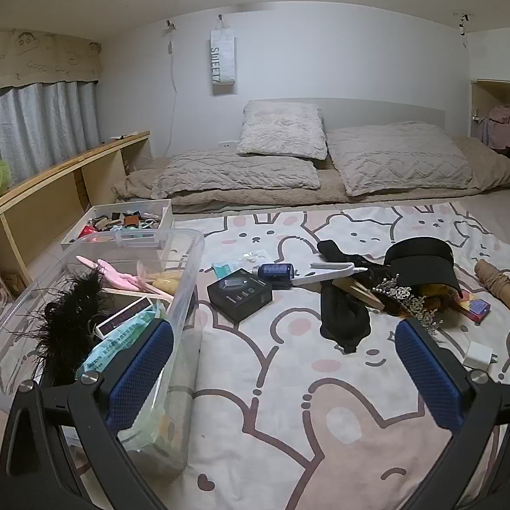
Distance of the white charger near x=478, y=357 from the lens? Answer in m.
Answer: 0.332 m
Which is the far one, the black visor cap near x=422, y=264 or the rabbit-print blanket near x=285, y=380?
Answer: the black visor cap
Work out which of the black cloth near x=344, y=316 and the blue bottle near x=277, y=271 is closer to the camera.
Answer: the black cloth
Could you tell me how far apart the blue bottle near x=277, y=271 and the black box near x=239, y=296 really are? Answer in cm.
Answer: 11.2 cm
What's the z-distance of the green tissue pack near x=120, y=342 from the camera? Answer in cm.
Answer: 24.3 cm
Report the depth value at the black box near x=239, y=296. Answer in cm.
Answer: 51.4 cm
